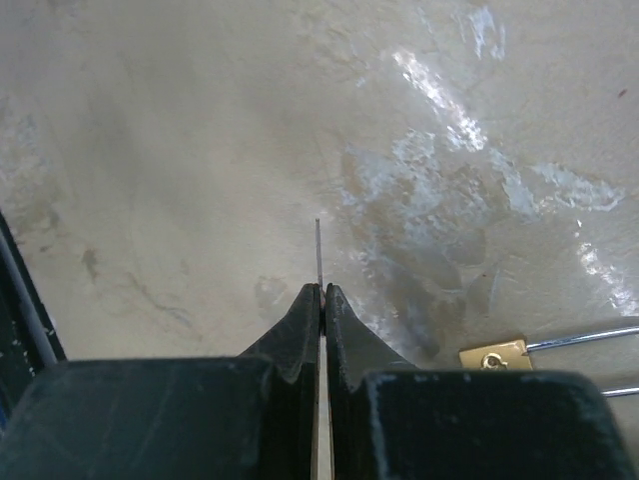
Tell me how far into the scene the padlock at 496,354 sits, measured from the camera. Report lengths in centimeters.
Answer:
Somewhere near 15 centimeters.
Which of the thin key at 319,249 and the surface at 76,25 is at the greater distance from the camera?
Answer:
The surface at 76,25 is further away.
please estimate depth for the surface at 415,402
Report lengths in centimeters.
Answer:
I'd estimate 3 centimeters.
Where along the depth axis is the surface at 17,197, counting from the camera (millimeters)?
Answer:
Close to 327 millimeters.
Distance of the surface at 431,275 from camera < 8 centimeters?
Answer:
no
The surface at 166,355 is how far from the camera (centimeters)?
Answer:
About 25 centimeters from the camera.
